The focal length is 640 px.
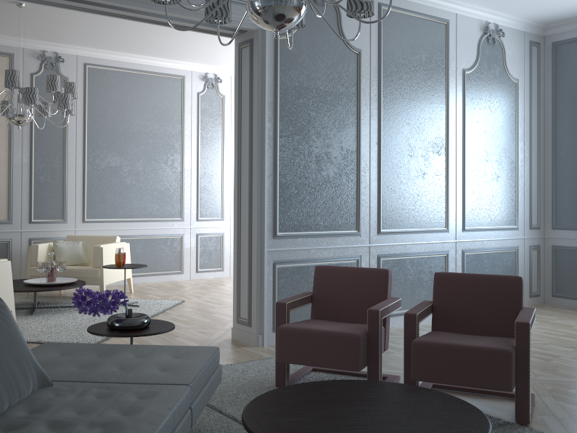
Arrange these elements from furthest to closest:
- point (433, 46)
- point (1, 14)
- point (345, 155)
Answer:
point (1, 14) > point (433, 46) > point (345, 155)

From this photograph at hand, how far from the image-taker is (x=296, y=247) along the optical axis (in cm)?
464

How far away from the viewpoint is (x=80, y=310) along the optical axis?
2886 mm

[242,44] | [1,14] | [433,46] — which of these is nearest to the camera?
[242,44]

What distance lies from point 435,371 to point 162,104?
582 centimetres

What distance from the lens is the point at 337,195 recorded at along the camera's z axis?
15.9ft

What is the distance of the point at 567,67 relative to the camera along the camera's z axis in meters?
6.21

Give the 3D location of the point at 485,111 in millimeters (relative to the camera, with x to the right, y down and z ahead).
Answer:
(1797, -959, 5872)

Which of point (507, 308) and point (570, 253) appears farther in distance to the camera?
point (570, 253)

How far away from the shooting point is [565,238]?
6258 mm

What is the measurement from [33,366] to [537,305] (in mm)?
5356

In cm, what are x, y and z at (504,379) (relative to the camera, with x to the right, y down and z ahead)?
(94, 71, 284)

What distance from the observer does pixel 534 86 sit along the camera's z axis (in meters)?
6.32

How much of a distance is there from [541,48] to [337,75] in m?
2.72

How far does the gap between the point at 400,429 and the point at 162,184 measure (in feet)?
20.3

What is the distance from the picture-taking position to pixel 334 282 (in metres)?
3.72

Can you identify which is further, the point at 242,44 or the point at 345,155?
the point at 345,155

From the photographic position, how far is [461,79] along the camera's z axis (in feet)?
18.6

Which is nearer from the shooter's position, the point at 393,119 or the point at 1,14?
the point at 393,119

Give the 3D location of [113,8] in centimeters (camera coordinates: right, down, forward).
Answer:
(-107, -127, 388)

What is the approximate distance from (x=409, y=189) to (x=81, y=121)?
4031mm

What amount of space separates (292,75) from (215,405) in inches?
95.3

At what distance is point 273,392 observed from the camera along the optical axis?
8.51 ft
